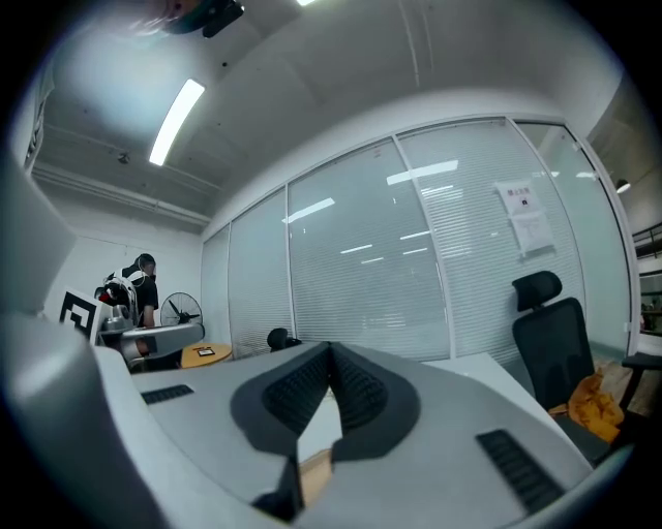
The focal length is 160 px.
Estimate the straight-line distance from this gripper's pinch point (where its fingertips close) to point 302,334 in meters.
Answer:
1.157

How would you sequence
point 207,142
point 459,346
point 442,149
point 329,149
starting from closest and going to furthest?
point 459,346 → point 442,149 → point 329,149 → point 207,142

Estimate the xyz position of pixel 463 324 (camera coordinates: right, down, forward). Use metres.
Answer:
(0.730, 0.335, 0.684)

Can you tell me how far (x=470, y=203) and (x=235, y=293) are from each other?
90.11 inches

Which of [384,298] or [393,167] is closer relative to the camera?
[384,298]

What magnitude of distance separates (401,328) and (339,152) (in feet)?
4.872

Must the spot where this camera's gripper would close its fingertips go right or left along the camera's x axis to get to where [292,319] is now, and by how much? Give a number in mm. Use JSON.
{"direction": "left", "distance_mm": 318}

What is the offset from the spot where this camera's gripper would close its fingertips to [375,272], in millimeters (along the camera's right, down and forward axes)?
(279, -7, 855)

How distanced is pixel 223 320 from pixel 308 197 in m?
1.805

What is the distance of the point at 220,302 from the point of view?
1.775 m

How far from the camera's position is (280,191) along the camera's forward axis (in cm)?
151.5

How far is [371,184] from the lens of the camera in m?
1.062

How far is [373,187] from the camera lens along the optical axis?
1.052 meters

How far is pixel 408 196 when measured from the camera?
0.933m

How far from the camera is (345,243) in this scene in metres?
1.084

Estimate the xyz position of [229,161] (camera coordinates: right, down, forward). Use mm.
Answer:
(-1759, -1755, 2062)

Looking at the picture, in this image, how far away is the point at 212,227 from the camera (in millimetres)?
2243

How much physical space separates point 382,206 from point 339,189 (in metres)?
0.391

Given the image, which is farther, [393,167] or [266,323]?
[266,323]

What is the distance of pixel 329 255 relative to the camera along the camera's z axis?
1.130 metres

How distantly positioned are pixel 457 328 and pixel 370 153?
139.7cm

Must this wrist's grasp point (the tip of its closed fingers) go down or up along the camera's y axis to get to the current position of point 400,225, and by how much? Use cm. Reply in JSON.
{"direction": "up", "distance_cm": 30.4}

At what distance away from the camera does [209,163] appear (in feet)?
7.012

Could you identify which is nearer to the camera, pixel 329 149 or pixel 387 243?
pixel 387 243

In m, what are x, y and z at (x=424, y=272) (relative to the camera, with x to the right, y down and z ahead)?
(0.534, 0.043, 0.830)

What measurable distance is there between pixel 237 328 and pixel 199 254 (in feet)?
6.016

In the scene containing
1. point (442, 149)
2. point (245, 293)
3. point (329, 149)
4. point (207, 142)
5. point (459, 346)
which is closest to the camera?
point (459, 346)
